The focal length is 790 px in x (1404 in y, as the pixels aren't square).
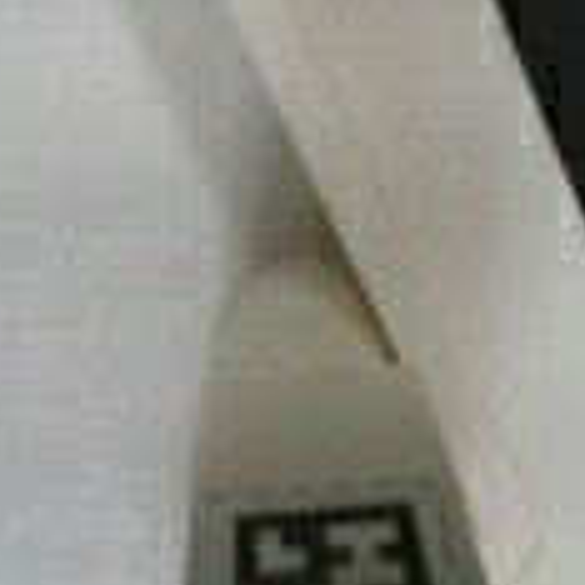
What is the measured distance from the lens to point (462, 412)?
4.59 inches

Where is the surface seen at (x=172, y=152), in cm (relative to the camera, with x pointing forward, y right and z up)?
(13.4, -2.0, 1.3)

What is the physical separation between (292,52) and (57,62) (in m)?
0.045

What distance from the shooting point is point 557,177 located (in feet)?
0.366

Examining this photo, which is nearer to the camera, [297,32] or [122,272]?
[297,32]

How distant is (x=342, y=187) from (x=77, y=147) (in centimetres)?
4.9

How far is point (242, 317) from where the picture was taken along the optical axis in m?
0.130

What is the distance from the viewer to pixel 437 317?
11.4cm

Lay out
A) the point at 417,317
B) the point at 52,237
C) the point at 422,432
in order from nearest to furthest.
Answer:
1. the point at 422,432
2. the point at 417,317
3. the point at 52,237

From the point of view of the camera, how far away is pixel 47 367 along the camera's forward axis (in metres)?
0.138

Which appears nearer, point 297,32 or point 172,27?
point 297,32

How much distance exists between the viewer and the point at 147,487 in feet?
0.470

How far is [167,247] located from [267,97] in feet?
0.074

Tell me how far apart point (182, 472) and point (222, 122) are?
0.037 m

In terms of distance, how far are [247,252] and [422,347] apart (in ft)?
0.119

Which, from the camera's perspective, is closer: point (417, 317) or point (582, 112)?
point (417, 317)

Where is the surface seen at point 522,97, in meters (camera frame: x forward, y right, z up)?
(0.109, 0.031, 0.015)

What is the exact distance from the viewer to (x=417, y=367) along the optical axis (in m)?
0.114

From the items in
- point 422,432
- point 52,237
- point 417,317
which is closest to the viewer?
point 422,432

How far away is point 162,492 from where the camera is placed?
0.143m

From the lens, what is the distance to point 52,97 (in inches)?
5.15

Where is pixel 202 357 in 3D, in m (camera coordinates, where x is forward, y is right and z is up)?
(0.140, -0.016, -0.007)

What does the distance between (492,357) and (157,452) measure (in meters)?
0.061
